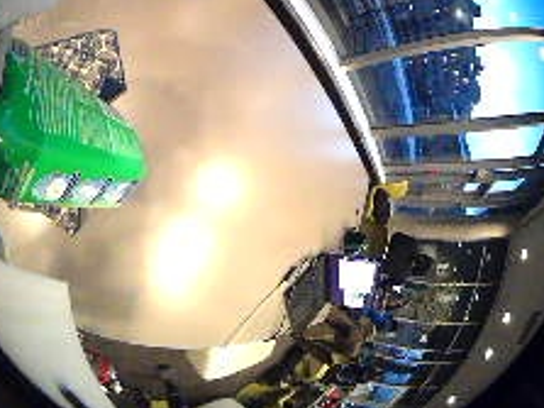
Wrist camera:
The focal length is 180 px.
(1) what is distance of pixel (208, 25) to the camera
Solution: 25 cm
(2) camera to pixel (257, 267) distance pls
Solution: 52 cm
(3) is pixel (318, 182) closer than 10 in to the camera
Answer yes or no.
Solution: no
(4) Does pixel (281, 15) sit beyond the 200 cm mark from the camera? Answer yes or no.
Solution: no
